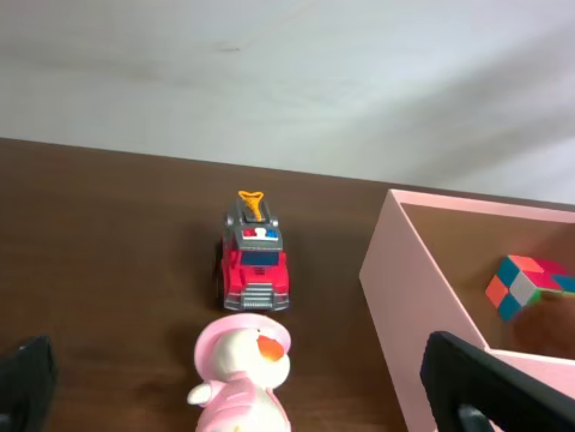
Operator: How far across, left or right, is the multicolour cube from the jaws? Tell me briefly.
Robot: Close to 0.261 m right.
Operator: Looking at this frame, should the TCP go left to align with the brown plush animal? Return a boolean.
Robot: false
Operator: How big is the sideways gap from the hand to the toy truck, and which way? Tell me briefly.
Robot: Best guess: 0.010 m right.
